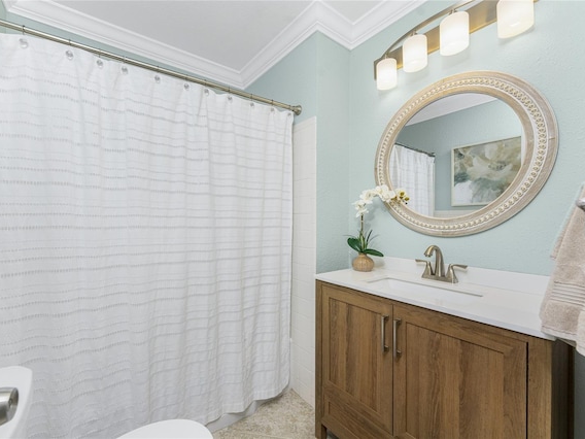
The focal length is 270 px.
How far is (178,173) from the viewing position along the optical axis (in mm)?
1459

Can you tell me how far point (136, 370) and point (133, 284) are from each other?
43 cm

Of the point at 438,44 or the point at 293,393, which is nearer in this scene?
the point at 438,44

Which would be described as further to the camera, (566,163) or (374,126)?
(374,126)

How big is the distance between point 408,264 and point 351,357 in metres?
0.62

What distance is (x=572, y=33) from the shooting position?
1.11m

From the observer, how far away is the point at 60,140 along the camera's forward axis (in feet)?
3.84

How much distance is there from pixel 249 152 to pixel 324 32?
3.00 feet

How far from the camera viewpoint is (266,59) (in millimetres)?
2112

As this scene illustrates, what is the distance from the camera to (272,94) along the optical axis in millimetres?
2137

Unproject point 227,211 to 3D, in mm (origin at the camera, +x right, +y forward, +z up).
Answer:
(-402, 1623, 47)

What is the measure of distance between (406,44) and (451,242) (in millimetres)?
1084

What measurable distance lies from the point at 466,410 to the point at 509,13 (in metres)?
1.58

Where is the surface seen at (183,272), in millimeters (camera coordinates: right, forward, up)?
(-605, 1470, -293)

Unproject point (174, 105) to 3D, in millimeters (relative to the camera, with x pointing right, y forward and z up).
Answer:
(-652, 1458, 626)

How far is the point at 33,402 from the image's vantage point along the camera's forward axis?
1122mm

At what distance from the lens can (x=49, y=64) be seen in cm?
115

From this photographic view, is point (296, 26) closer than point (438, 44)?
No

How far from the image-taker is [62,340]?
3.86ft

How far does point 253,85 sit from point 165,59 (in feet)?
2.35

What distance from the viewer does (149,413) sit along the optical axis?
4.49 feet
